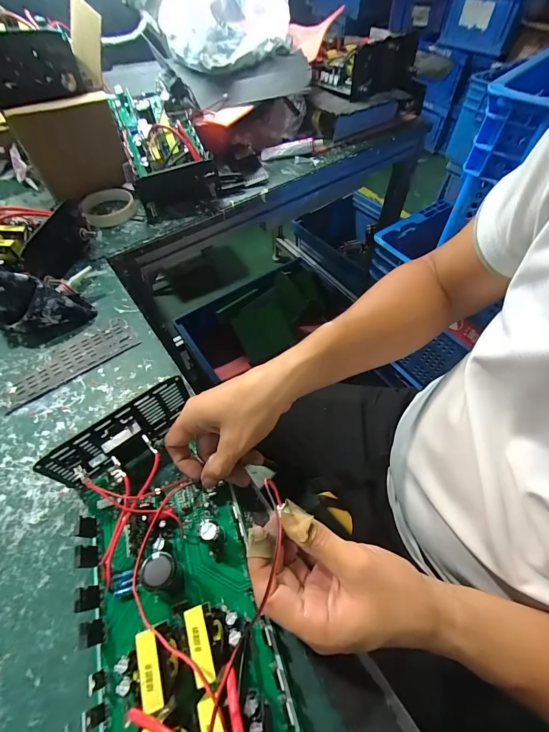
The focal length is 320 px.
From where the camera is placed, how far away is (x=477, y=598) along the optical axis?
0.24 metres

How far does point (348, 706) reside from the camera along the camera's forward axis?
22.4 cm

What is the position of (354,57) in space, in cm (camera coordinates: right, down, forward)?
(15.2, -58.6, 61.1)

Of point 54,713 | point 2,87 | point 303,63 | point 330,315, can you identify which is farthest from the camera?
point 330,315

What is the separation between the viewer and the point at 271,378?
0.27 meters

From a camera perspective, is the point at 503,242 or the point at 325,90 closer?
the point at 503,242

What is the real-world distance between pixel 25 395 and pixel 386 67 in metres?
0.86

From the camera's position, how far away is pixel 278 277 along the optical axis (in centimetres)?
111.8

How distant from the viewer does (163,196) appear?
20.63 inches

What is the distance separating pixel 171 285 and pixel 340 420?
1.14 m

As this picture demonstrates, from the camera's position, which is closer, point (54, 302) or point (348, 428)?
point (54, 302)

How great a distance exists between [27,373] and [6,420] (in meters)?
0.06

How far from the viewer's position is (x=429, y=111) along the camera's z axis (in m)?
1.86

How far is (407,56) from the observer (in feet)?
2.18

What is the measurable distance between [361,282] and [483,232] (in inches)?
37.25

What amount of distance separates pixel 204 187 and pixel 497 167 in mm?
424

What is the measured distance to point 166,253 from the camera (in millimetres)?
546

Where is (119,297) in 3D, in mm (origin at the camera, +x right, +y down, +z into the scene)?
(-211, -94, 440)

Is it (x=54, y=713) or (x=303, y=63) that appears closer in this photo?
(x=54, y=713)

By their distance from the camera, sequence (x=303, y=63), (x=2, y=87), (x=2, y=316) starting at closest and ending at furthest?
1. (x=2, y=316)
2. (x=2, y=87)
3. (x=303, y=63)

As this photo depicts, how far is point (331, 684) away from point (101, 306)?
458 millimetres

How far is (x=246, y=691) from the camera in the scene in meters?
0.22

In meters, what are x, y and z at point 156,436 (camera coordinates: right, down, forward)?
(-0.121, 0.073, 0.331)
